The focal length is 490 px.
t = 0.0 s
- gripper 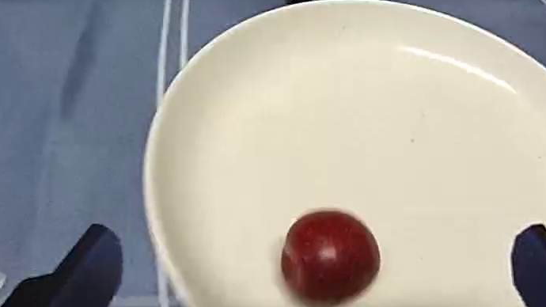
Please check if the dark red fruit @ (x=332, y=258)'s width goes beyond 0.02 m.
yep

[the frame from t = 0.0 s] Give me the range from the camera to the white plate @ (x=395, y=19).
approximately 0.307 m

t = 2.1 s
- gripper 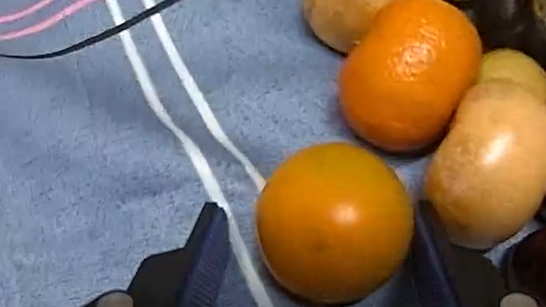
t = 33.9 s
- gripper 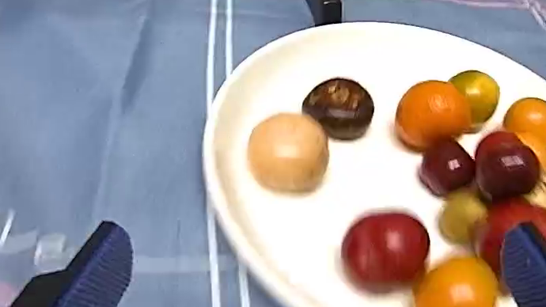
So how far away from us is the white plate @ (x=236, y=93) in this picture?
approximately 0.271 m

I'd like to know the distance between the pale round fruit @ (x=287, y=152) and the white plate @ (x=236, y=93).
approximately 0.051 m

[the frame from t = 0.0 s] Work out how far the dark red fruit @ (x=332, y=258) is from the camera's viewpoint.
approximately 0.170 m

